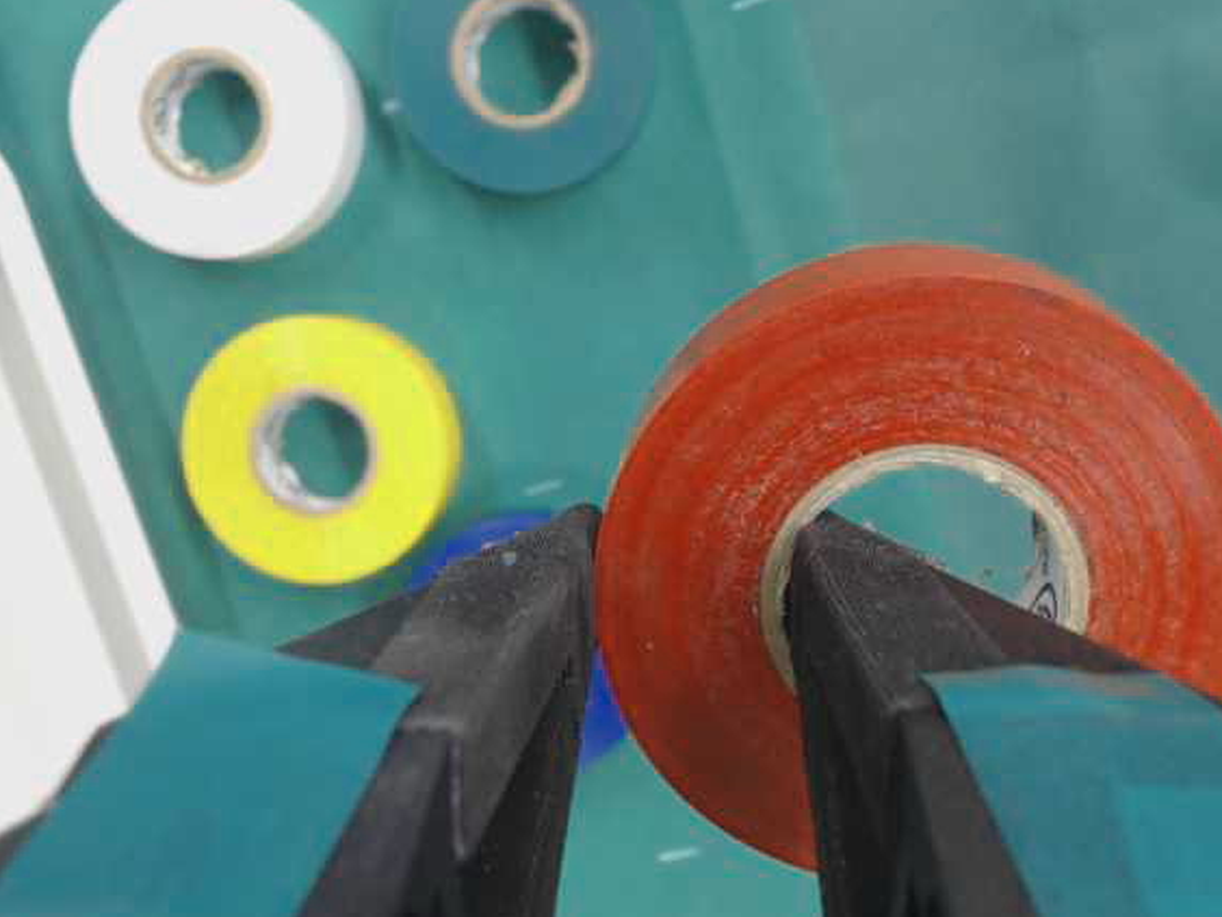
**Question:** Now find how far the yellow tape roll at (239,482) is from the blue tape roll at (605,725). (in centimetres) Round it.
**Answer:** 12 cm

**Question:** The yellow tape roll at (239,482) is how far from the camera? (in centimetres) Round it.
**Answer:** 39 cm

